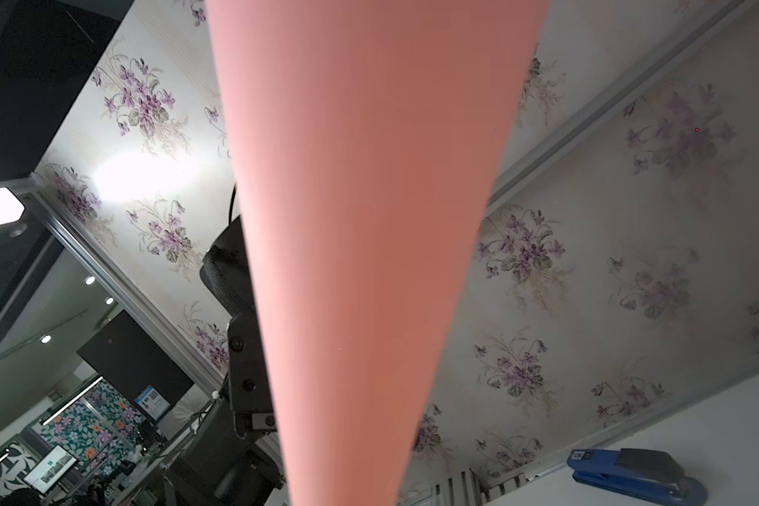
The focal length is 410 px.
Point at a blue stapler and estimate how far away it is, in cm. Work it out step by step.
Position in the image: (640, 474)
Edge pixels: (632, 497), (645, 449)
Size in the image = √((645 − 632)² + (497 − 449)²) = 50 px
Physical size ≈ 6.5 cm
Depth = focal length × physical size / size in the image = 410 × 6.5 / 50 = 53.3 cm
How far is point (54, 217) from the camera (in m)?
0.745
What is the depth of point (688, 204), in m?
0.563
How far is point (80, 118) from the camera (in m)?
0.690
